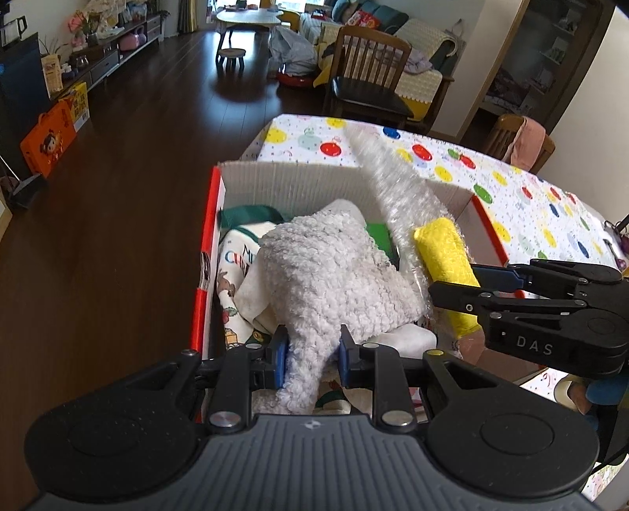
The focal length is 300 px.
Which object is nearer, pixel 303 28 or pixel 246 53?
pixel 246 53

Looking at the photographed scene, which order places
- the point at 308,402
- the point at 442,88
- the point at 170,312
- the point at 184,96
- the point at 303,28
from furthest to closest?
1. the point at 303,28
2. the point at 184,96
3. the point at 442,88
4. the point at 170,312
5. the point at 308,402

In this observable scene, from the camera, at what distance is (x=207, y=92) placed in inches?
75.35

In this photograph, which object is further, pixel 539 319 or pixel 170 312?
pixel 170 312

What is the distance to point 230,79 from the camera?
2.104 meters

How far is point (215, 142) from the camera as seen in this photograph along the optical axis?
155.0 centimetres

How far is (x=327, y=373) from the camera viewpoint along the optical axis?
0.116 m

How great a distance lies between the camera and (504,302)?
0.459 ft

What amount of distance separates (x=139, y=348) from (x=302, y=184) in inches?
35.22

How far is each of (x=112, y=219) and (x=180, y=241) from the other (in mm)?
393

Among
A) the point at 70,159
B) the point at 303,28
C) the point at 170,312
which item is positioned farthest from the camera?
the point at 303,28

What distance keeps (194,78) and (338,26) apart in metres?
1.316

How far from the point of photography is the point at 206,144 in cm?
152.0

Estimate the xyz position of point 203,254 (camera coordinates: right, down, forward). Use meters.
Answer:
(-0.072, -0.005, 0.186)

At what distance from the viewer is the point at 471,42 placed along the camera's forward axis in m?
1.385

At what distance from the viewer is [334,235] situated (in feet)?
0.493

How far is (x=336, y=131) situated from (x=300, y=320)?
0.461m

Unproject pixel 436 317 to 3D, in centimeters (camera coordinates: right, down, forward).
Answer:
(9.0, 4.0, 19.8)

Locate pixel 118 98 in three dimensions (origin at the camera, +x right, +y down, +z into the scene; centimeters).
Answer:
(-157.0, -132.7, 173.8)

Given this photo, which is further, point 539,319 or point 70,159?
point 70,159

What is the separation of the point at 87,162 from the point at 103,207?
482mm

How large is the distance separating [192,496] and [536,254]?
59.5cm

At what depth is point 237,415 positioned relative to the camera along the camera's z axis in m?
0.059
